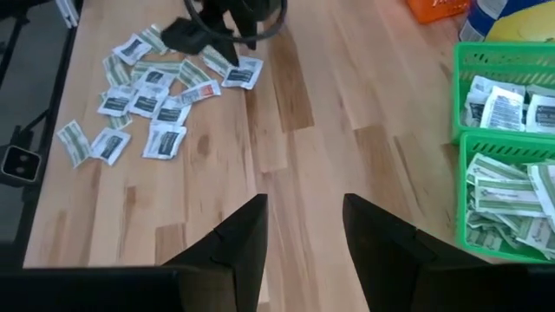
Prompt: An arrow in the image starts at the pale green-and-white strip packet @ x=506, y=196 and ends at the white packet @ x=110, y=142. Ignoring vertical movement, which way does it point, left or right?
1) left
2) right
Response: 1)

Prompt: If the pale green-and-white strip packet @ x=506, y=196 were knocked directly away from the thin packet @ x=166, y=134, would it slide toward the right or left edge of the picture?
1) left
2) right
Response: 2)

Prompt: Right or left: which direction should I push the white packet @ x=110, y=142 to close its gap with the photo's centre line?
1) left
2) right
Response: 2)

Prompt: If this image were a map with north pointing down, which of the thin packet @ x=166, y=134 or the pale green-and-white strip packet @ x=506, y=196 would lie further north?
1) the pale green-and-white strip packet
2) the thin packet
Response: 1)

